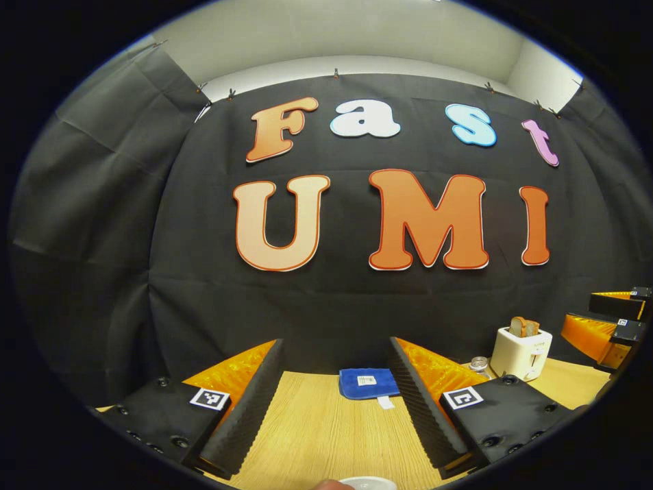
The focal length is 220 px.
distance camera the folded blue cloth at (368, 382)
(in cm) approximately 47.9 cm
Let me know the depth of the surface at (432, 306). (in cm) approximately 52.4 cm
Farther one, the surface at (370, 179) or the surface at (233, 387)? the surface at (370, 179)
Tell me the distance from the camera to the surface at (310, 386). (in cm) approximately 50.5 cm
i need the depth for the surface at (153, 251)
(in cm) approximately 58.0 cm
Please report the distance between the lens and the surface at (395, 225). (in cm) approximately 54.8 cm
